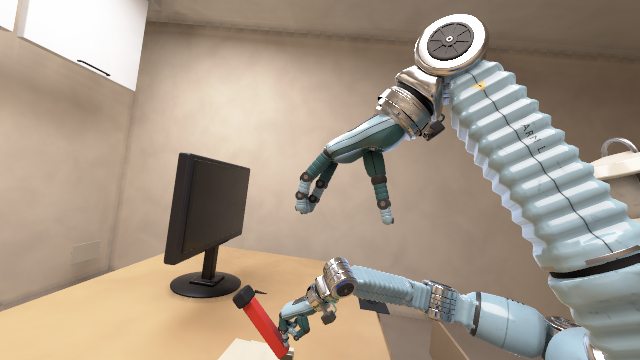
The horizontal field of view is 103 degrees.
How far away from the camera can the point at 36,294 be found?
7.449ft

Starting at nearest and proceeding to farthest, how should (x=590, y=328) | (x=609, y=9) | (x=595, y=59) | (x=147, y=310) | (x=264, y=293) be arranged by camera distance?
(x=590, y=328), (x=147, y=310), (x=264, y=293), (x=609, y=9), (x=595, y=59)

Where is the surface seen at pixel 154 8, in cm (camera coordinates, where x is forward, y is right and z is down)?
(260.5, -168.9, -175.0)

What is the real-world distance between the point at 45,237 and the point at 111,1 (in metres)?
2.142

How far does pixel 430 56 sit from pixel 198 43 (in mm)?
3515

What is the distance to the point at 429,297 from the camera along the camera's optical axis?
2.241ft

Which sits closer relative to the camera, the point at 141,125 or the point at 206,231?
the point at 206,231

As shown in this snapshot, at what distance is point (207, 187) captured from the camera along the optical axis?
108.4 cm

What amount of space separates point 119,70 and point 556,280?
3.040 metres

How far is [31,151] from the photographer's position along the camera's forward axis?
212.1 cm

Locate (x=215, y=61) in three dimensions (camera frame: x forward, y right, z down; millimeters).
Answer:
(3006, -1230, -1395)

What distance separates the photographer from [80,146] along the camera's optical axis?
8.239 feet

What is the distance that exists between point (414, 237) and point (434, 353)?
1.393m

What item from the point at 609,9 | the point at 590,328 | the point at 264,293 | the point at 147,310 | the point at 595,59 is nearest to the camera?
the point at 590,328

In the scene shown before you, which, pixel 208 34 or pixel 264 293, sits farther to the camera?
pixel 208 34

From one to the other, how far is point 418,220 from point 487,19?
203.2 cm

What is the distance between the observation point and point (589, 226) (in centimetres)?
18.3

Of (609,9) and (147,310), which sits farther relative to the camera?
(609,9)

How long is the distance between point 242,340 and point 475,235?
8.778 ft

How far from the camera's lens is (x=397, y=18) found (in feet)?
8.238

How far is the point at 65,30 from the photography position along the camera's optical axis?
71.26 inches

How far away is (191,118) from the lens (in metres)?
2.997

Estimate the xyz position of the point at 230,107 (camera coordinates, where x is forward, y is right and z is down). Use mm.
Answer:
(2969, -1041, -843)
